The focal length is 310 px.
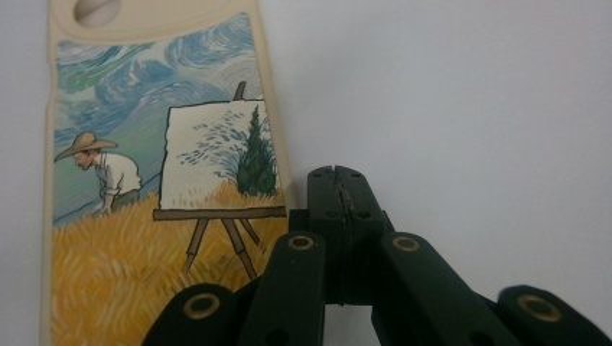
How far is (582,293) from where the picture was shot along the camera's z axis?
11.2cm

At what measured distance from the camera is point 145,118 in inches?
4.76

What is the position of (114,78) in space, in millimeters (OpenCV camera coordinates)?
(-78, -38, 126)

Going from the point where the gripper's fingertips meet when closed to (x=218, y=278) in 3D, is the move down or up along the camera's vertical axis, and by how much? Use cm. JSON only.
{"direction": "down", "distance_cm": 2.8}

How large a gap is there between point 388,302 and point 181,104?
0.104 meters

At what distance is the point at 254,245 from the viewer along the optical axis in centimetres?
10.9

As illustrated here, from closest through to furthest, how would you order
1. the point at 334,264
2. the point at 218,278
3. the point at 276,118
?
the point at 334,264
the point at 218,278
the point at 276,118

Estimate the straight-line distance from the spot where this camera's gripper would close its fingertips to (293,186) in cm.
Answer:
1.6

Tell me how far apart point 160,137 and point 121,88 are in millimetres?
28

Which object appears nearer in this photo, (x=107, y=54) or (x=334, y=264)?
(x=334, y=264)

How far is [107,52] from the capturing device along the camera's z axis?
13.0 cm

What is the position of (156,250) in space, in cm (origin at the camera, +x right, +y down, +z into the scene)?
(-5.2, 2.7, 10.8)

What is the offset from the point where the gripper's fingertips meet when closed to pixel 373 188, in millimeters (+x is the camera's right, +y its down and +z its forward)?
(16, -2, 7)

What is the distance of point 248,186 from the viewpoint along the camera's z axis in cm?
11.4

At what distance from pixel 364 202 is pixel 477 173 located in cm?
6.8

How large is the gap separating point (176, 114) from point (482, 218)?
0.407ft

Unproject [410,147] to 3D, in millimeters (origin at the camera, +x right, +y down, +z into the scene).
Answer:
(42, -10, 126)

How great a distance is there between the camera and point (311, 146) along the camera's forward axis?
0.410 feet

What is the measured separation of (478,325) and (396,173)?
8.0cm

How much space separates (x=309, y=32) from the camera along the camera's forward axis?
5.49 inches

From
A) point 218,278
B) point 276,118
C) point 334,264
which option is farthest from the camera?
point 276,118

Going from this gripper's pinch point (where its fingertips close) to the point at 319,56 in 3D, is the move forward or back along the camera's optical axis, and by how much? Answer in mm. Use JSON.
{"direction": "forward", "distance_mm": 23}

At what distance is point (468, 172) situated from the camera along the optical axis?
123 mm

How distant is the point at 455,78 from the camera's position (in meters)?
0.135

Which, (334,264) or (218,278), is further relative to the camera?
(218,278)
